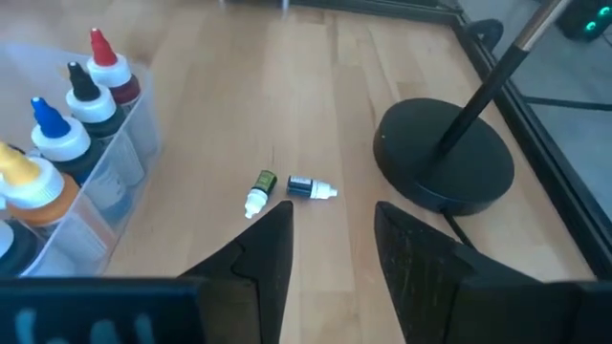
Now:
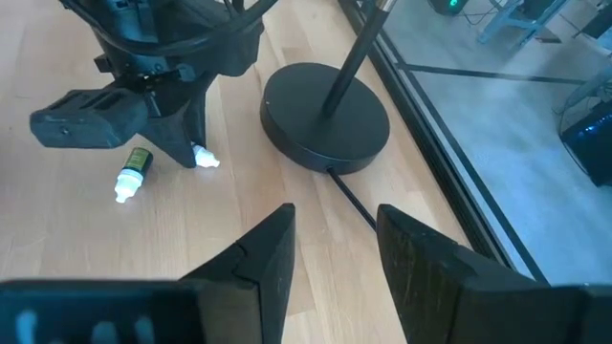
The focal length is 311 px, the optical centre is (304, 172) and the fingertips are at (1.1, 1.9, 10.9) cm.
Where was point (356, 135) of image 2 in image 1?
[474, 176]
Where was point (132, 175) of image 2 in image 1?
[259, 194]
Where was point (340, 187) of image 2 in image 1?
[453, 229]
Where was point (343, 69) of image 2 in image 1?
[467, 107]
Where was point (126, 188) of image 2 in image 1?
[254, 206]
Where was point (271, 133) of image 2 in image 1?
[384, 167]
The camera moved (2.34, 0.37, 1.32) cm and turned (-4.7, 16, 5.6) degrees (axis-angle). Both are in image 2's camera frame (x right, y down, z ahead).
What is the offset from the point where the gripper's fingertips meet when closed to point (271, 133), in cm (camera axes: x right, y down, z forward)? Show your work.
Match in image 1: (384, 167)
Lens distortion: small
With the camera's turn undone = (384, 167) rotated by (4.7, -16, -5.6) degrees = (294, 138)
Shift in x = 294 − 271 = 23 px
Pixels from centre = 294 − 304 = -10 px
Depth = (focal length × move right − pixels from centre × move ahead) / shift = (311 × 2.34 − (-10) × 1.32) / 23 = (727.74 − (-13.2)) / 23 = 740.94 / 23 = 32.2 cm
Right of the camera = (x − centre x) × depth / focal length = (271 − 304) × 32.2 / 311 = -3.4 cm
Down from the camera = (y − centre y) × depth / focal length = (133 − 172) × 32.2 / 311 = -4.0 cm
Offset = (right, down, depth) − fingertips = (-3.4, -4.0, 32.2) − (1.1, 1.9, 10.9) = (-4.5, -5.9, 21.3) cm
Between the fingers? no
